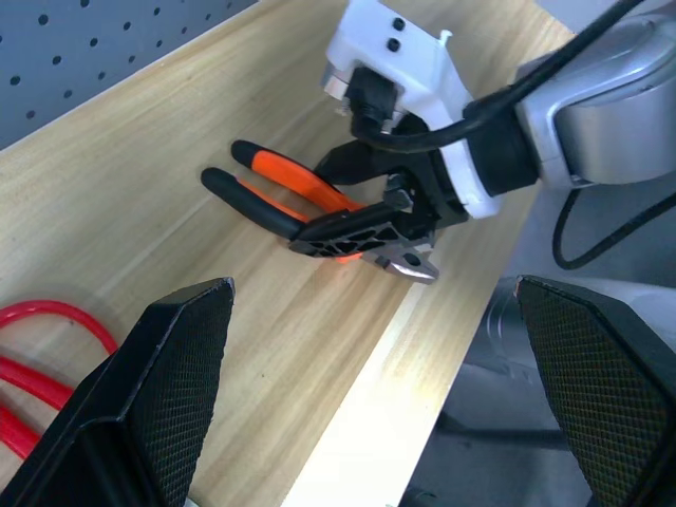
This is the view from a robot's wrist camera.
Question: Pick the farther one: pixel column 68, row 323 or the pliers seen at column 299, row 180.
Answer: The pliers seen at column 299, row 180

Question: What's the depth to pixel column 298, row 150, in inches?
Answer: ~11.6 in

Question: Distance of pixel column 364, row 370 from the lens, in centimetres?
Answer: ~24.7 cm

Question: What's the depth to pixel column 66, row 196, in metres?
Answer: ~0.231 m

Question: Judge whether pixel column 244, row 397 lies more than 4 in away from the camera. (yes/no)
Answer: Yes

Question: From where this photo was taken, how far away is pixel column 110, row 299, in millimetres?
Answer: ~217 mm

